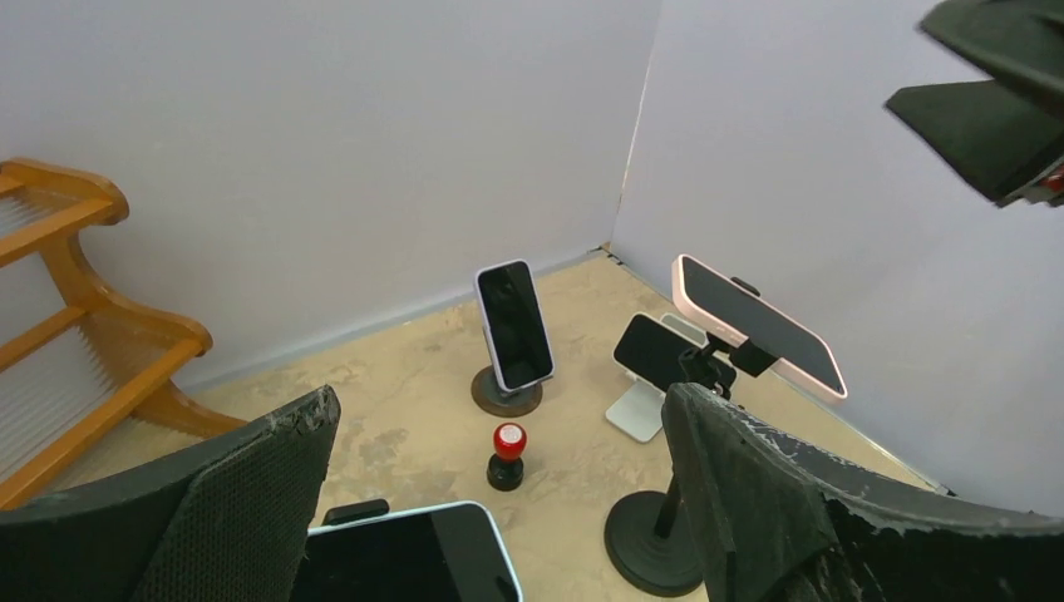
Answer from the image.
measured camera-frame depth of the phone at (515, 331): 25.3 inches.
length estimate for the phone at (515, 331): 5.9 inches.
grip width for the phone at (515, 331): 2.9 inches.
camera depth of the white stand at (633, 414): 27.6 inches.
